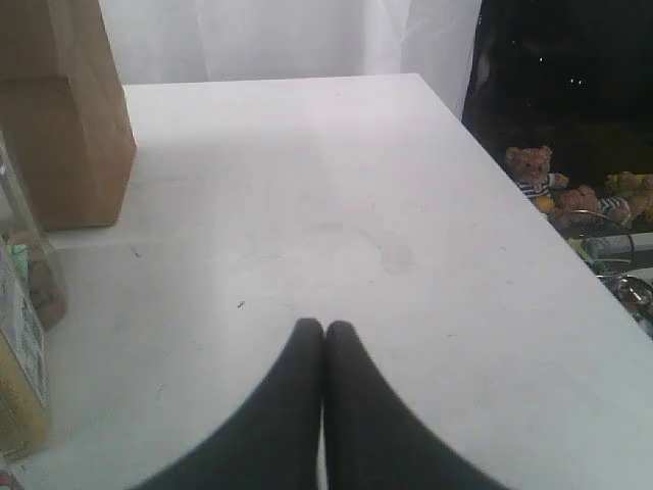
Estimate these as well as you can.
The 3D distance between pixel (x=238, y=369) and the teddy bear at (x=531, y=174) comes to 114 centimetres.
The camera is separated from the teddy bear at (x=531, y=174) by 126 centimetres.
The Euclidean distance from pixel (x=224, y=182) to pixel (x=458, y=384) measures 27 centimetres.
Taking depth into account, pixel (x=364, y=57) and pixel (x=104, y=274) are 55 centimetres apart.
